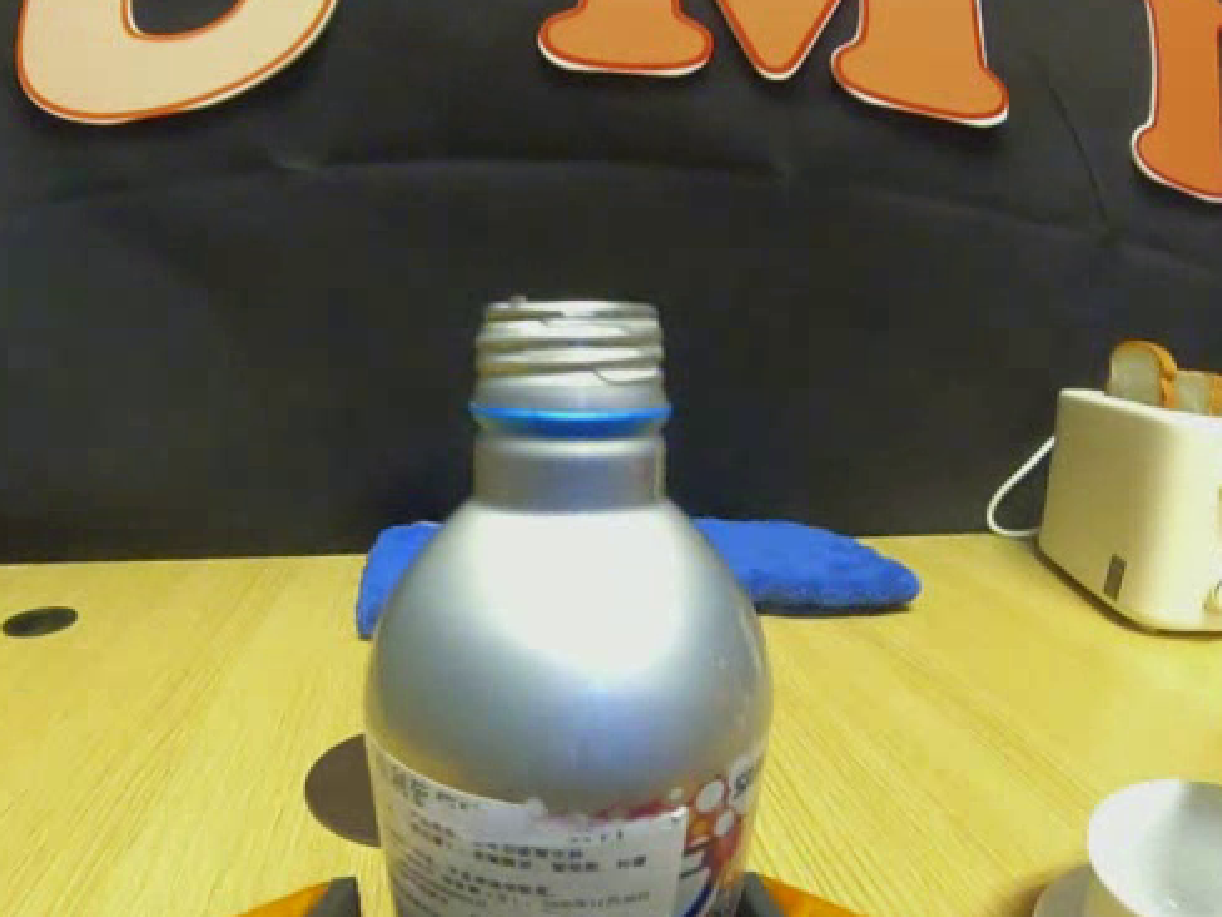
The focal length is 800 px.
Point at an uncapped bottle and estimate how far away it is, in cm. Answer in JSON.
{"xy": [567, 697], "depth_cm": 9.2}
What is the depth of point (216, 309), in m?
0.472
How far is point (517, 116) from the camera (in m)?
0.425
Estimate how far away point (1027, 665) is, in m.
0.361
